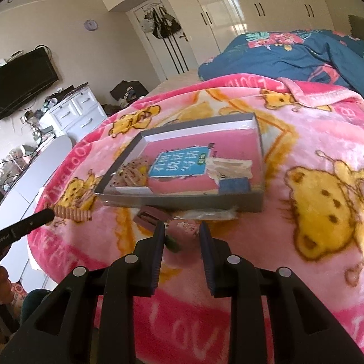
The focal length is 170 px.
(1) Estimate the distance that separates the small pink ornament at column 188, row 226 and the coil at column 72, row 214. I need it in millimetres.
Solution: approx. 183 mm
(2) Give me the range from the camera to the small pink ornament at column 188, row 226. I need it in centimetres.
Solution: approx. 11.9 cm
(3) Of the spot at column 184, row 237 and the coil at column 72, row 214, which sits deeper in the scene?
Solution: the coil at column 72, row 214
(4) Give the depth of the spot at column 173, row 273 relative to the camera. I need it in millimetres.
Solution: approx. 186 mm
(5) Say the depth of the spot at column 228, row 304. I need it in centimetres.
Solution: approx. 13.8 cm
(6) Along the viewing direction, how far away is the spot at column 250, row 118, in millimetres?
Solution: approx. 339 mm
